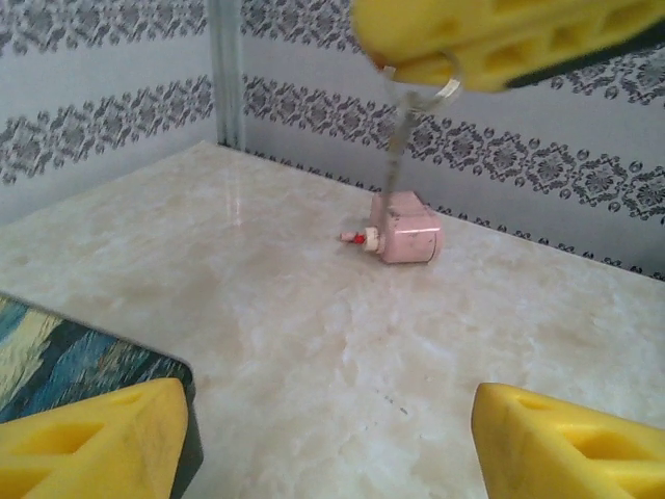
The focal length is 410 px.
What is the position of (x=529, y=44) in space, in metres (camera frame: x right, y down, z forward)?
(0.043, -0.044, 0.086)

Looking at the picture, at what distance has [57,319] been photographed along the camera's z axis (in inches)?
9.65

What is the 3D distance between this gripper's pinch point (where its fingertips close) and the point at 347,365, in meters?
0.256

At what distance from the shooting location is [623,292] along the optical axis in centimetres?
44.9

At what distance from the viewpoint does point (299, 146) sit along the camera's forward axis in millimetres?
724

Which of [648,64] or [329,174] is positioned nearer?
[648,64]

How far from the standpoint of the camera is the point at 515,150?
1.814ft

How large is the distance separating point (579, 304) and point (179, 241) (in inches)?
17.42

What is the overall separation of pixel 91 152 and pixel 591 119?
64.9 centimetres

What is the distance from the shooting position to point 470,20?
0.074m

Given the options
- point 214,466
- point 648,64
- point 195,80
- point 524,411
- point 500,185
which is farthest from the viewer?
point 195,80

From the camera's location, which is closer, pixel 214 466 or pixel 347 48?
pixel 214 466

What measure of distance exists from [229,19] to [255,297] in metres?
0.504

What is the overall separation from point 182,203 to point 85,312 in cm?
21.1

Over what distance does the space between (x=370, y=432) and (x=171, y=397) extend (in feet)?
0.780

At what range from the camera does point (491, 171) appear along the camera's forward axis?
58.1 centimetres

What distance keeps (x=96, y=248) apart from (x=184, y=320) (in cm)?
16.0

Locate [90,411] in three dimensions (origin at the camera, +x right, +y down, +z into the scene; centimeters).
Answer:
(-4.3, 2.9, 7.4)

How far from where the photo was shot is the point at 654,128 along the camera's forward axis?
0.469 metres

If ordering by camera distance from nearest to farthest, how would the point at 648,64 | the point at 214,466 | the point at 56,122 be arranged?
the point at 214,466
the point at 648,64
the point at 56,122

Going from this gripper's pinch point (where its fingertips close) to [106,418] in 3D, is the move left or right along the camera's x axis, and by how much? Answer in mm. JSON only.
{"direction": "left", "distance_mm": 40}

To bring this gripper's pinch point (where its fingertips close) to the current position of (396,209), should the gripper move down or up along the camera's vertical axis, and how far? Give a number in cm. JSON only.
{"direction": "up", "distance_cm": 8.2}

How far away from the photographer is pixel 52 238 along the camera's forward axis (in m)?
0.454

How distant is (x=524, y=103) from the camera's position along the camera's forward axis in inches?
20.55

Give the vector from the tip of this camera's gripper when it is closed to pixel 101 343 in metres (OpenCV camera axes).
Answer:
(-0.130, 0.018, 0.140)

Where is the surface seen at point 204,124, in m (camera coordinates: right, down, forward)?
(-0.215, -0.228, 0.722)

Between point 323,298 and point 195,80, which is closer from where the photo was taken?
point 323,298
